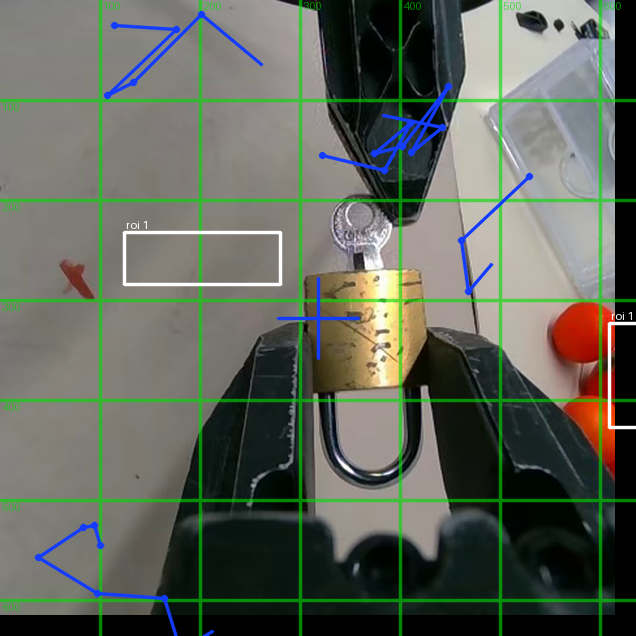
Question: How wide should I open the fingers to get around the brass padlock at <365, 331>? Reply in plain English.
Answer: 0.023 metres

